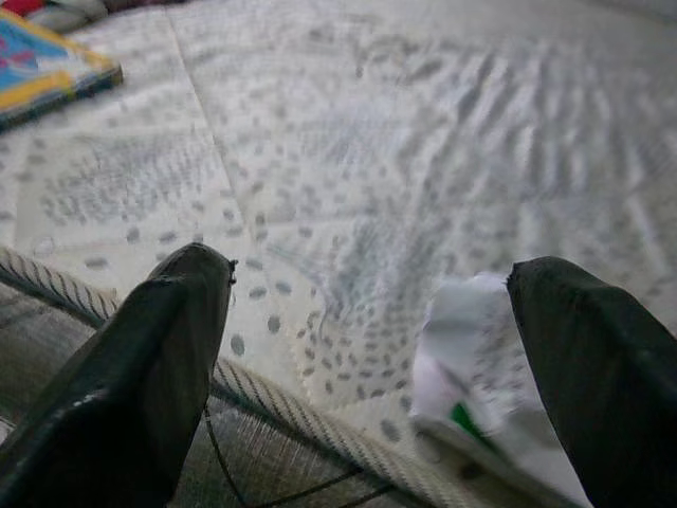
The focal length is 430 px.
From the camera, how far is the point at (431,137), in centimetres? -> 34.2
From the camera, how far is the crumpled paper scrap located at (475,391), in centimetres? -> 15.5
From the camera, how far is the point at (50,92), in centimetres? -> 27.5
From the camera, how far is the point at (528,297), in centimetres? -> 9.5
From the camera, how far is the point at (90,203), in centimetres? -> 21.7
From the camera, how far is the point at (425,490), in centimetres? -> 14.0
